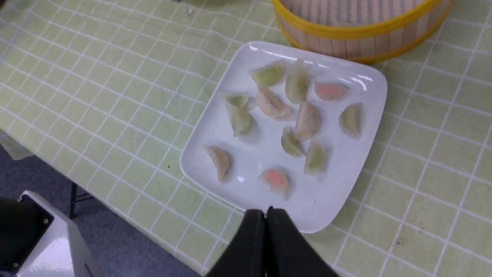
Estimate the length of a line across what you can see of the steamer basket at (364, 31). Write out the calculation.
Real span ≈ 20.6 cm
Opposite edges: (282, 31), (433, 31)
Span in pixels = 433 - 282 = 151 px
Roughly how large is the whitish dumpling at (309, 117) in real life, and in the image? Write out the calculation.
Real span ≈ 4.9 cm
Opposite edges: (305, 139), (312, 105)
Span in pixels = √((312 - 305)² + (139 - 105)²) = 35 px
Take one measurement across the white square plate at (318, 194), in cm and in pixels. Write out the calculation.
Real span ≈ 24.1 cm
Opposite edges: (210, 99), (364, 162)
Span in pixels = √((364 - 210)² + (162 - 99)²) = 166 px
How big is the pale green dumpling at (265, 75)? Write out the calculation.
Real span ≈ 4.9 cm
Opposite edges: (253, 80), (284, 69)
Span in pixels = √((284 - 253)² + (80 - 69)²) = 33 px
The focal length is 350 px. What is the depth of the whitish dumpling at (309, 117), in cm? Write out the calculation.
Depth = focal length × real span / span in pixels = 350 × 4.9 / 35 = 49.0 cm
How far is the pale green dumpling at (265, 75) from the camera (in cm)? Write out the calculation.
Depth = focal length × real span / span in pixels = 350 × 4.9 / 33 = 52.0 cm
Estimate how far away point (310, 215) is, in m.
0.431
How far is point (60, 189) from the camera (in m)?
1.510
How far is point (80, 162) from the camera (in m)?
0.577
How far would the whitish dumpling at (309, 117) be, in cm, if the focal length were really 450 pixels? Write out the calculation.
Depth = focal length × real span / span in pixels = 450 × 4.9 / 35 = 63.0 cm
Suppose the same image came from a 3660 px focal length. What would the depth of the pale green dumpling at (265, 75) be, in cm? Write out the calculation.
Depth = focal length × real span / span in pixels = 3660 × 4.9 / 33 = 543.5 cm
